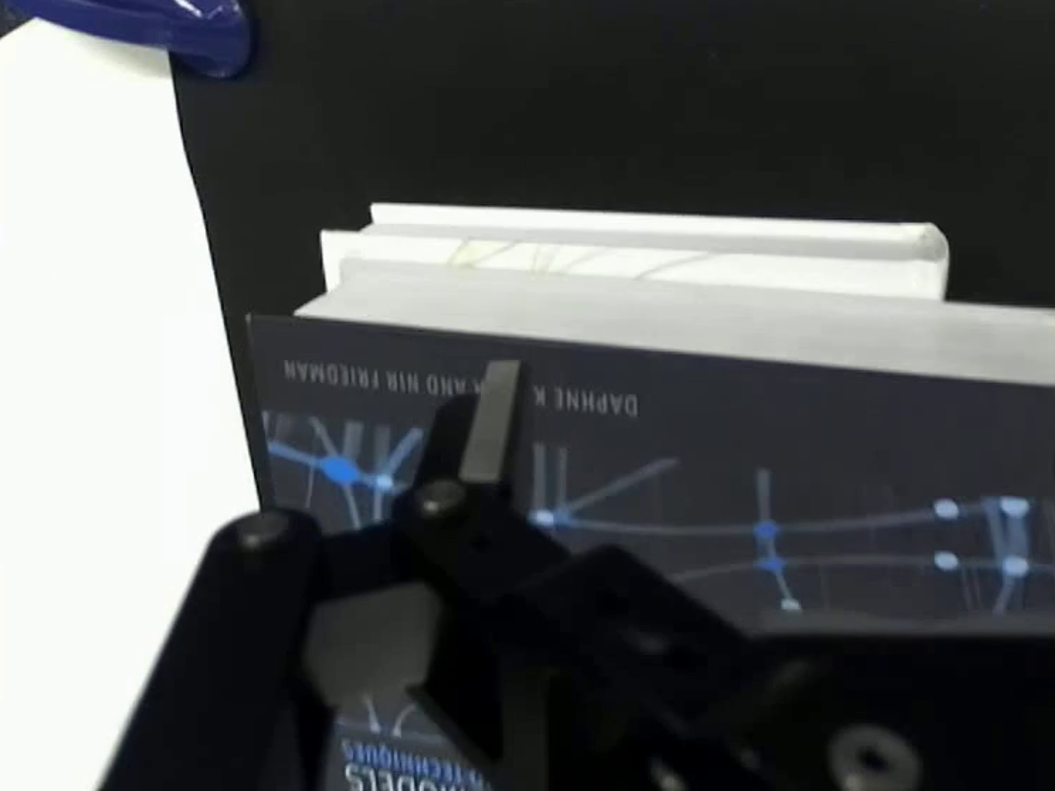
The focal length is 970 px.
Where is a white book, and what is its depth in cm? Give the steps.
Pixel: (644, 261)
Edge pixels: (322, 245), (949, 257)
Size in pixels = √((949 − 322)² + (257 − 245)²) = 627 px
True size ≈ 19.8 cm
Depth = focal length × true size / size in pixels = 970 × 19.8 / 627 = 30.6 cm
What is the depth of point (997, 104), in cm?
26.5
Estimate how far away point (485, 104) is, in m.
0.306
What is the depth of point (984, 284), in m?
0.284
